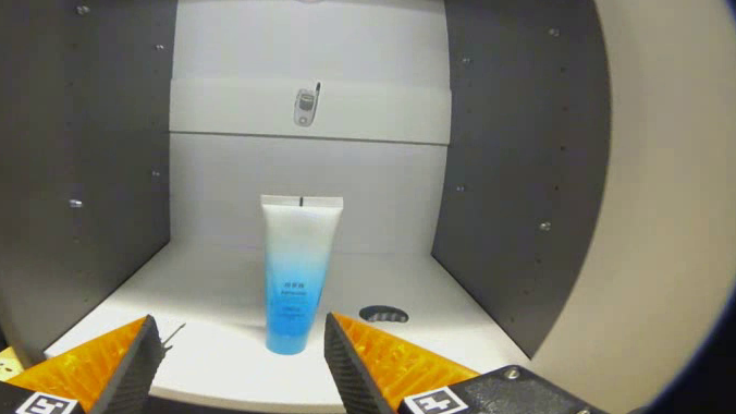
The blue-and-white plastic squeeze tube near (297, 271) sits 206 millimetres from the camera.
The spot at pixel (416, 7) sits 368 millimetres from the camera.
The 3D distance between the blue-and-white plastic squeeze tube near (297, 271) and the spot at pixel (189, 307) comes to 125 millimetres.
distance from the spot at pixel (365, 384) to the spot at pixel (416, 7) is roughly 430 millimetres
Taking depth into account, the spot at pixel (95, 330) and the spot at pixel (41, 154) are 151 millimetres apart.
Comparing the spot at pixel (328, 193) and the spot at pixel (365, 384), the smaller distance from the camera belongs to the spot at pixel (365, 384).
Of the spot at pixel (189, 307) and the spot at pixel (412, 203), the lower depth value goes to the spot at pixel (189, 307).
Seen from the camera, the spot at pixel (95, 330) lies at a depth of 187 millimetres.
